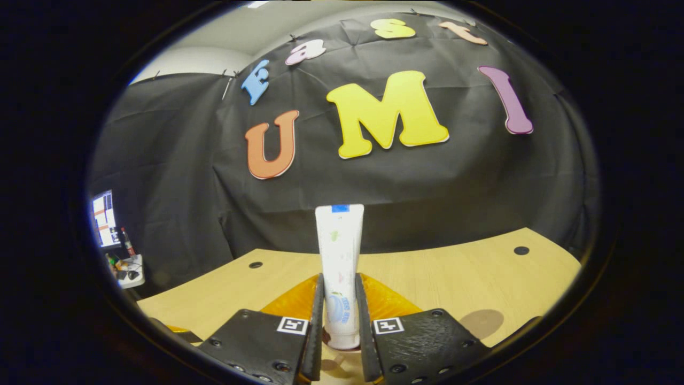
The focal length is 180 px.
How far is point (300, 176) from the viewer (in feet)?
2.07

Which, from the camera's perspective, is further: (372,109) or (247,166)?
(247,166)

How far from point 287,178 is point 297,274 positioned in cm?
41.4

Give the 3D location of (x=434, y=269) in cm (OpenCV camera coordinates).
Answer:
(22.2, 19.9, 34.0)

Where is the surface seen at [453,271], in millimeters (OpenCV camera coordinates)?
(257, 197, 305)

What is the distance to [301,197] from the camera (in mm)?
627

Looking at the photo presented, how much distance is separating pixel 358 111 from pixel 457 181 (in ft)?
1.37

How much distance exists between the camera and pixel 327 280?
0.12 meters

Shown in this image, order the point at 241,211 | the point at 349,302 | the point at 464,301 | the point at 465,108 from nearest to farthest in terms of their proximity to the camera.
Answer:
1. the point at 349,302
2. the point at 464,301
3. the point at 465,108
4. the point at 241,211

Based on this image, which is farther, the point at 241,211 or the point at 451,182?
the point at 241,211

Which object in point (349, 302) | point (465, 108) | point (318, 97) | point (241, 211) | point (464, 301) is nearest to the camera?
point (349, 302)

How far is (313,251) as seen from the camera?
60.2 centimetres

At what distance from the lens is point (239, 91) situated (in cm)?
82.1

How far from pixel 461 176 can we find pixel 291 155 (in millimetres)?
614

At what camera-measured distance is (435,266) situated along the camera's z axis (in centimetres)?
35.1

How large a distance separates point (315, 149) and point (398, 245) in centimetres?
48.4

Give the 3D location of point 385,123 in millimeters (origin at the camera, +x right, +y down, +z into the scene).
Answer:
(136, -272, 497)

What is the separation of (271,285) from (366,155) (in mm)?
525

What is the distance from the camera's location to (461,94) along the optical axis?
35.3 cm

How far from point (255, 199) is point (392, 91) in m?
0.76

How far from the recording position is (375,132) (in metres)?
0.52

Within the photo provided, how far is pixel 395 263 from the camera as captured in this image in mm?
424

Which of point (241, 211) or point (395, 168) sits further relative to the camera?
point (241, 211)
